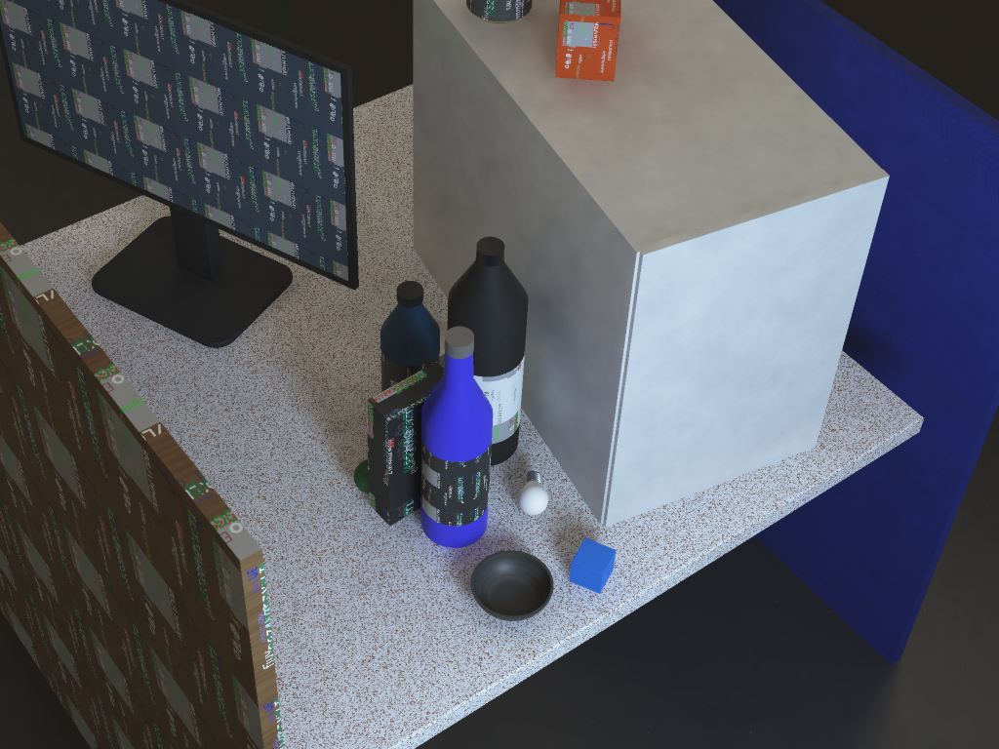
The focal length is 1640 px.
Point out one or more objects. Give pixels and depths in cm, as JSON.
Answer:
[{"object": "box", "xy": [398, 444], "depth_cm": 177.5}, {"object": "bottle", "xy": [497, 337], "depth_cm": 177.7}]

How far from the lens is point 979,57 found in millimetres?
3659

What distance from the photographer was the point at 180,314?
2074 mm

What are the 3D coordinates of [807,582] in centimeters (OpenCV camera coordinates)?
(49.5, 33.5, 263.6)

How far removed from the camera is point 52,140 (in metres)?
2.08

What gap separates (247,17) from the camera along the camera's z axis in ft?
12.00

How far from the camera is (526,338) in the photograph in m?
1.91

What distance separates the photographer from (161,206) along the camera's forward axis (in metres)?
2.23

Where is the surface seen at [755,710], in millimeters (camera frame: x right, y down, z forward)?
(387, 508, 2475)

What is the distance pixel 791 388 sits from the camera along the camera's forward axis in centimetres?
185.9

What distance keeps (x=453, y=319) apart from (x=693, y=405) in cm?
27.8

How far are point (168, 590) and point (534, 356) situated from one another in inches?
22.02

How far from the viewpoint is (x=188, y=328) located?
2.06 m

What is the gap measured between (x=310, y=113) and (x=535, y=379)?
0.41 m

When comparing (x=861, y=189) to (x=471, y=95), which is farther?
(x=471, y=95)

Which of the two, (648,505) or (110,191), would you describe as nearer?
(648,505)

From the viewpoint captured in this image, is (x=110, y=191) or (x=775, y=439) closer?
(x=775, y=439)

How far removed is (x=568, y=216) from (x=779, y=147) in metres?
0.23
